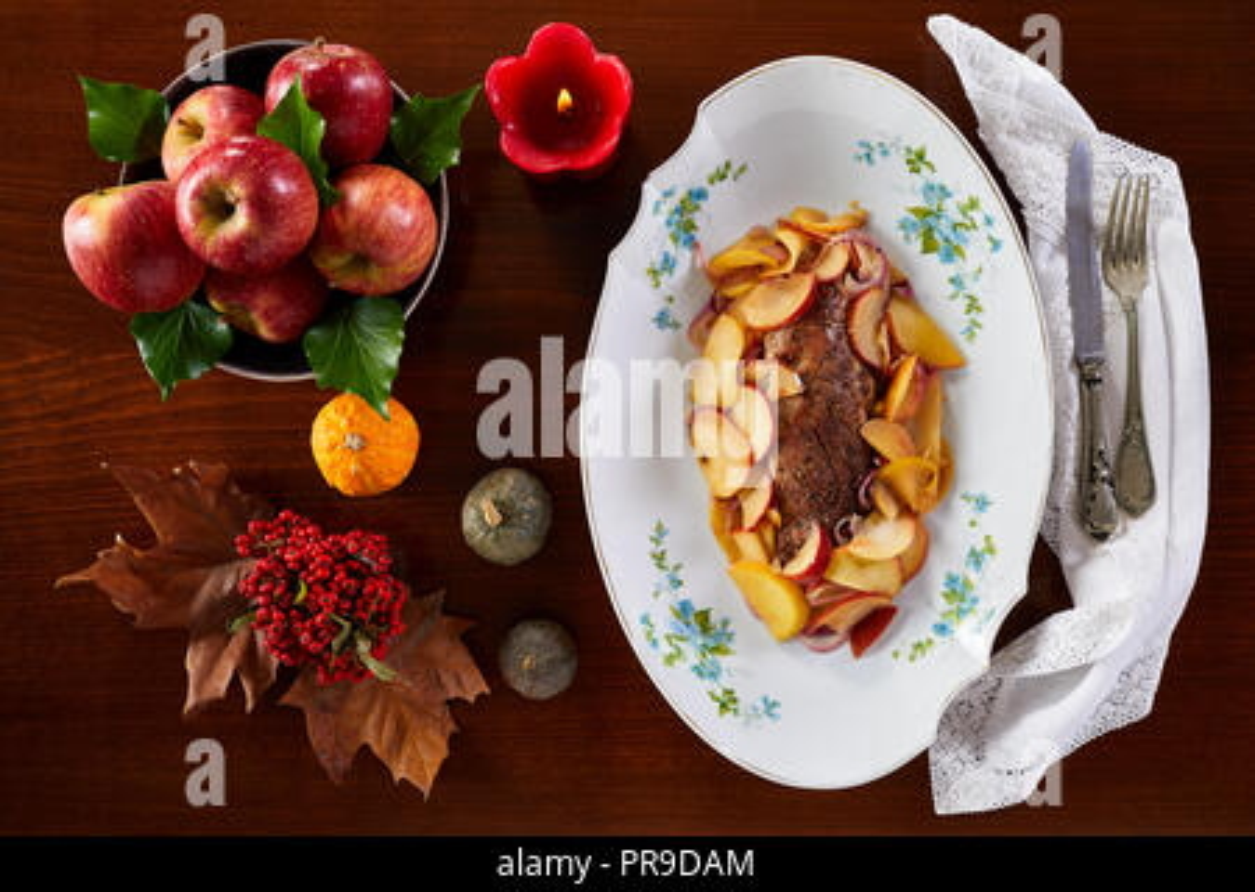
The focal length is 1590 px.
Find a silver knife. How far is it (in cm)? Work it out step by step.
Location: (1089, 349)
Endpoints: (1077, 140), (1097, 539)
Apparent size = √((1097 - 1077)² + (539 - 140)²) = 400 px
Real size ≈ 23.9 cm
Depth = focal length × real size / apparent size = 1590 × 23.9 / 400 = 95.0 cm
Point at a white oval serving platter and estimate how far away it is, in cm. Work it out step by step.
Location: (983, 419)
Endpoints: (810, 787), (838, 62)
Apparent size = √((838 - 810)² + (787 - 62)²) = 726 px
Real size ≈ 43.7 cm
Depth = focal length × real size / apparent size = 1590 × 43.7 / 726 = 95.7 cm
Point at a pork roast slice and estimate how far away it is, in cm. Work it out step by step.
Location: (821, 422)
Endpoints: (785, 561), (826, 285)
Apparent size = √((826 - 785)² + (561 - 285)²) = 279 px
Real size ≈ 16.7 cm
Depth = focal length × real size / apparent size = 1590 × 16.7 / 279 = 95.2 cm
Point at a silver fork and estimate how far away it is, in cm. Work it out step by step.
Location: (1130, 291)
Endpoints: (1125, 177), (1136, 514)
Apparent size = √((1136 - 1125)² + (514 - 177)²) = 337 px
Real size ≈ 20.2 cm
Depth = focal length × real size / apparent size = 1590 × 20.2 / 337 = 95.3 cm
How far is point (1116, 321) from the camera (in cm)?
96.1
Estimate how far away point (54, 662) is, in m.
0.98
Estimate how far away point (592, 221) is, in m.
0.97
